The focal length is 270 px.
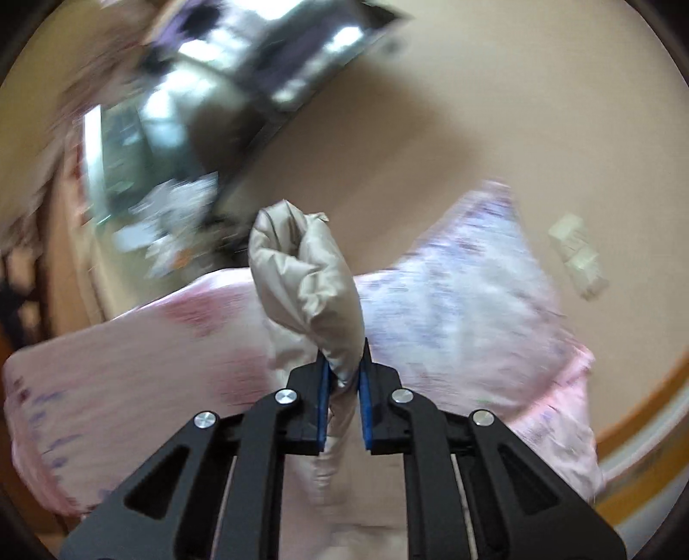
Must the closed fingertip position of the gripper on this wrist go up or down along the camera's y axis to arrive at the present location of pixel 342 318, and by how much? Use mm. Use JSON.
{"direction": "up", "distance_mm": 22}

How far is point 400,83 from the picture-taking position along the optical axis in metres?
0.516

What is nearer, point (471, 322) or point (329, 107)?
point (471, 322)

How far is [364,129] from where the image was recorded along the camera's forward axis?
1.935 feet

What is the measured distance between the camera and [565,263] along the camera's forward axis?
0.457m

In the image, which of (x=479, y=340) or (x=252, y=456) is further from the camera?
(x=479, y=340)

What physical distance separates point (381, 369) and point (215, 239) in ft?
2.164

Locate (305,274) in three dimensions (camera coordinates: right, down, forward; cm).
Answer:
(-1.3, -0.2, 9.2)

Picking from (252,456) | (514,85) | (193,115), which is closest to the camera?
(252,456)

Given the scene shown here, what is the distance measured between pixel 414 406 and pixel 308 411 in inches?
1.22

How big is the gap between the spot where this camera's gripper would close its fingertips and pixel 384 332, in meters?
0.362

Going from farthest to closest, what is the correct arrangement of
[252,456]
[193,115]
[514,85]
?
[193,115], [514,85], [252,456]

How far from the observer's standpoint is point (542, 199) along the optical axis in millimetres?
455

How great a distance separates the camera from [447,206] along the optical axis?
1.823 feet

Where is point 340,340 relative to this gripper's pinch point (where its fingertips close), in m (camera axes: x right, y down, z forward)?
(-0.001, -0.014, -0.040)

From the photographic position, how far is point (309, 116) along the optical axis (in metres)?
0.635

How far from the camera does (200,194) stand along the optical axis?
0.545 metres

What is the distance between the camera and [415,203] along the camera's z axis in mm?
585

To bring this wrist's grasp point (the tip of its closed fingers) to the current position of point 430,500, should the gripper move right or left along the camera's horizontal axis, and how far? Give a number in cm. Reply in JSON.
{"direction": "right", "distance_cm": 1.8}

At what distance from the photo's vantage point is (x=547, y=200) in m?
0.450

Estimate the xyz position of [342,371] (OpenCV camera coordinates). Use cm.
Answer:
(0.0, 3.4, 9.5)

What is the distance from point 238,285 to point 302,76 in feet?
1.709

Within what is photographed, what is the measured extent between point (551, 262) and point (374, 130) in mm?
536

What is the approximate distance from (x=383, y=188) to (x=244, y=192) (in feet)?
1.441

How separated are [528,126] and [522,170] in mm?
116

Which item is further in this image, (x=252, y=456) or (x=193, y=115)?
(x=193, y=115)

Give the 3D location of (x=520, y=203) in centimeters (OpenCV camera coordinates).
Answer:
(40.2, -17.5, 48.2)
